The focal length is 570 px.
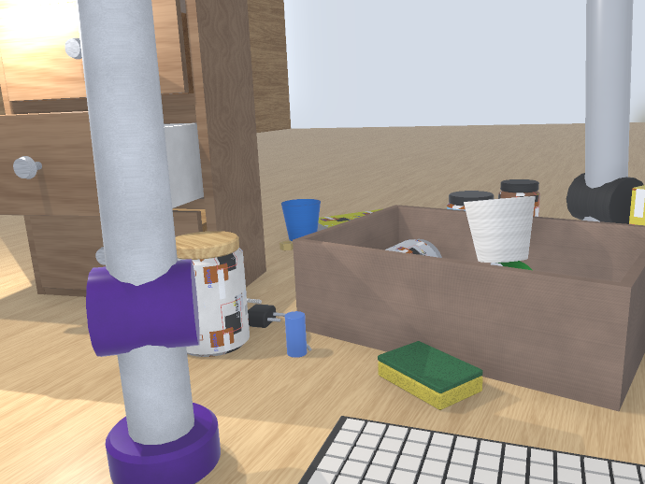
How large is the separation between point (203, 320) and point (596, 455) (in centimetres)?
41.8

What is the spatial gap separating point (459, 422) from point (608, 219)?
0.48 metres

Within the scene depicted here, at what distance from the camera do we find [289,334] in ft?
2.16

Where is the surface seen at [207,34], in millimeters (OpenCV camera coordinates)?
(-156, -281, 776)

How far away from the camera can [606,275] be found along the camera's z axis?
0.74 m

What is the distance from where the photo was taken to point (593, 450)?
46.8 centimetres

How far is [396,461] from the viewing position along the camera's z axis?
44.3 cm

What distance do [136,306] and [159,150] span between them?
0.11 meters

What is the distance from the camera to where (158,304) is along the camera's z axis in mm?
412

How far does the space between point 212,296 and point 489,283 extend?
11.98 inches

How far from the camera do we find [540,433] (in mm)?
495

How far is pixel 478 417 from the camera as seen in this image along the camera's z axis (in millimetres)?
524

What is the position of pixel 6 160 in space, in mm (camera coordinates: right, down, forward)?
(-399, -103, 724)

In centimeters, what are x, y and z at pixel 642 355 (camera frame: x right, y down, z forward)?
(34.9, 12.4, 62.1)

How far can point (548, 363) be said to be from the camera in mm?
553

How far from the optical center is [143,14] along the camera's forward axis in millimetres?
411
